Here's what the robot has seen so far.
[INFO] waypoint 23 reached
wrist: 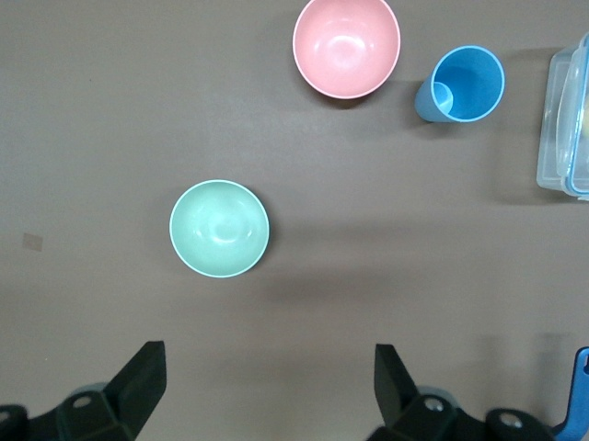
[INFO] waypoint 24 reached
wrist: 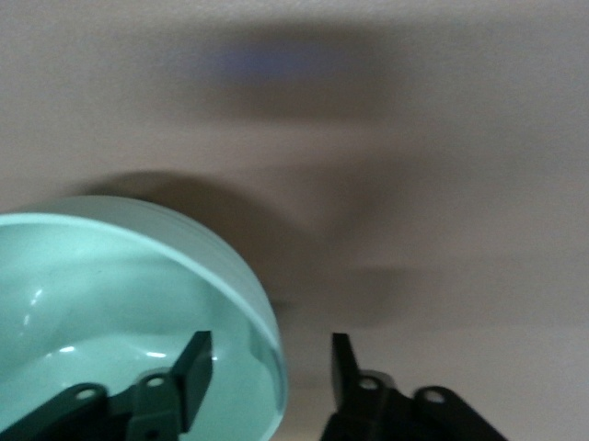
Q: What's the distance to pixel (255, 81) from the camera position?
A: 5.1 in
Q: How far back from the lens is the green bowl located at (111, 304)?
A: 6.6 in
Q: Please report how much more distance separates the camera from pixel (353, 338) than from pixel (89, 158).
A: 1.6 in
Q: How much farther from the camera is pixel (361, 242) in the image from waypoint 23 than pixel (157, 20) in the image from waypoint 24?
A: 16.3 in
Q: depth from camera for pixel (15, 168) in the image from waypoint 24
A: 5.8 in
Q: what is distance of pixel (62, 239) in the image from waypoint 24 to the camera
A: 5.6 in
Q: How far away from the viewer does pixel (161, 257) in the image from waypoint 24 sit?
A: 6.3 in
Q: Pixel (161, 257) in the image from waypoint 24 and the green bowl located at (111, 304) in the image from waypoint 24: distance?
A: 1.4 in
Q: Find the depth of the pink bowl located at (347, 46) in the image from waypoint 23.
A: 18.9 in
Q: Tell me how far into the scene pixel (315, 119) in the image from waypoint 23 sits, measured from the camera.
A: 20.1 in
